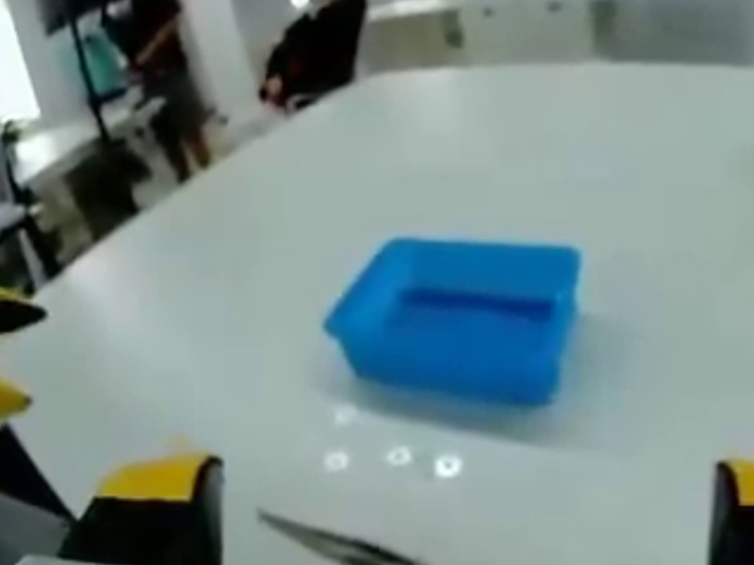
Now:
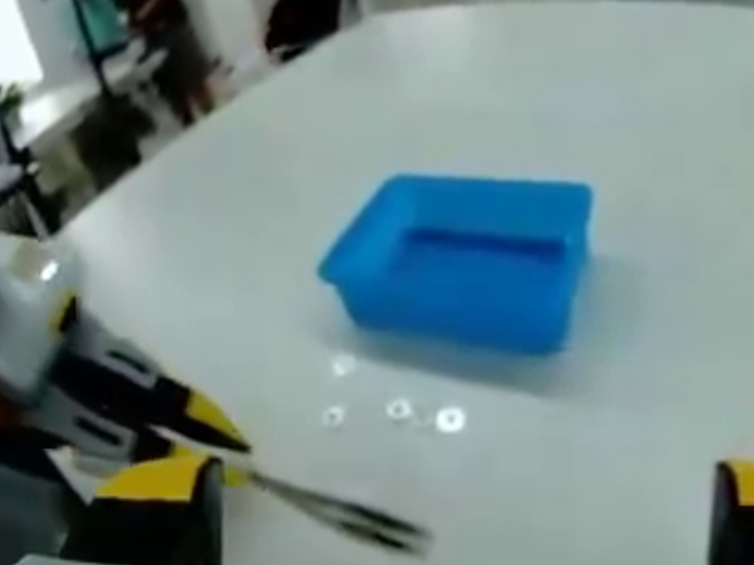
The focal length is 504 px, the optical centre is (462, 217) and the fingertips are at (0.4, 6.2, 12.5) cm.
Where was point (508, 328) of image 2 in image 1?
[500, 381]
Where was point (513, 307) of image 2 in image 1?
[505, 362]
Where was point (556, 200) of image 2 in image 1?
[545, 262]
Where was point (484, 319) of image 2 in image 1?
[480, 373]
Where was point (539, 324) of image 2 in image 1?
[530, 377]
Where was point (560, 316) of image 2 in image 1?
[550, 371]
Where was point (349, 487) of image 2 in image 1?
[351, 525]
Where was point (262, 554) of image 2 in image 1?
out of view
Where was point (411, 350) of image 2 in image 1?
[410, 401]
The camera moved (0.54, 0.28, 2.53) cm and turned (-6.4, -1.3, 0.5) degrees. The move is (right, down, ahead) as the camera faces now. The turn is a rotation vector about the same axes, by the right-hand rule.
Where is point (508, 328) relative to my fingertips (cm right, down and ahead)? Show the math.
Same point in image 1: (500, 381)
Lens distortion: small
With the camera's turn undone = (500, 381) rotated by (6.4, 1.3, -0.5) degrees = (511, 321)
Parallax in y = 321 − 328 = -7 px, too small to triangulate
Depth by eye ≈ 30.4 cm
Right of the camera ≈ 2.9 cm
Down from the camera ≈ 6.8 cm
Offset = (right, down, depth) − fingertips = (2.9, 6.8, 30.4) − (0.4, 6.2, 12.5) = (2.5, 0.6, 17.9) cm
Between the fingers? no
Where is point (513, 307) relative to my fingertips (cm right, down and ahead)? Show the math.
Same point in image 1: (505, 362)
Lens distortion: small
With the camera's turn undone = (505, 362) rotated by (6.4, 1.3, -0.5) degrees = (516, 303)
Parallax in y = 303 − 307 = -4 px, too small to triangulate
Depth by eye ≈ 29.0 cm
Right of the camera = (x − centre x) × depth ÷ focal length = (513 − 462) × 29.0 ÷ 504 = 2.9 cm
Down from the camera = (y − centre y) × depth ÷ focal length = (307 − 217) × 29.0 ÷ 504 = 5.2 cm
Offset = (right, down, depth) − fingertips = (2.9, 5.2, 29.0) − (0.4, 6.2, 12.5) = (2.5, -1.0, 16.5) cm
Between the fingers? no
